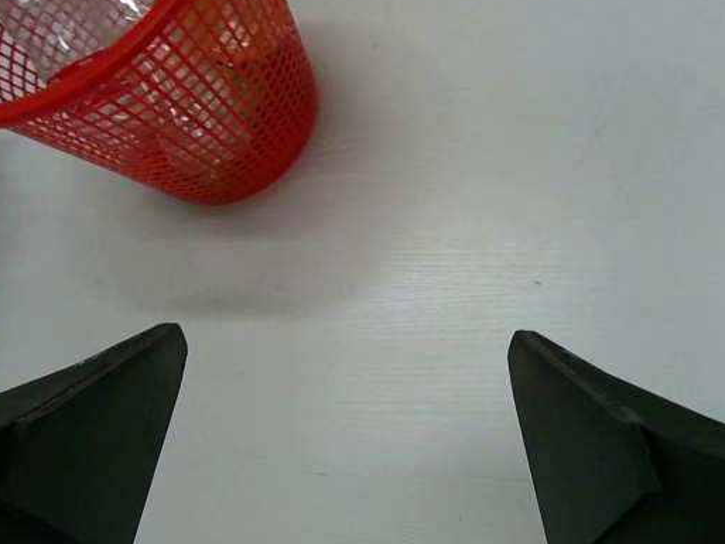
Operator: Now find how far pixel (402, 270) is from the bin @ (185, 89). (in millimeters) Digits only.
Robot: 201
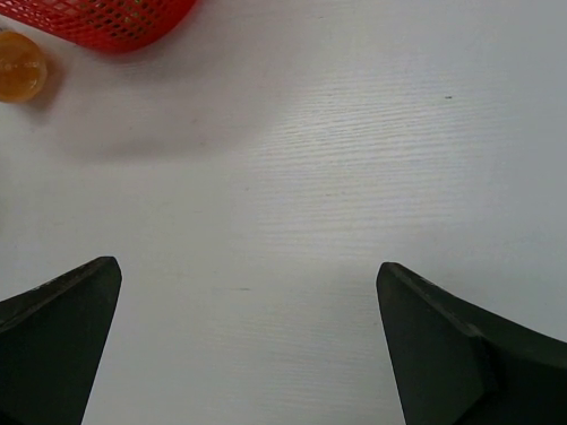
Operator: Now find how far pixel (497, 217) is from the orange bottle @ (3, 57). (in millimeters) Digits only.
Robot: 437
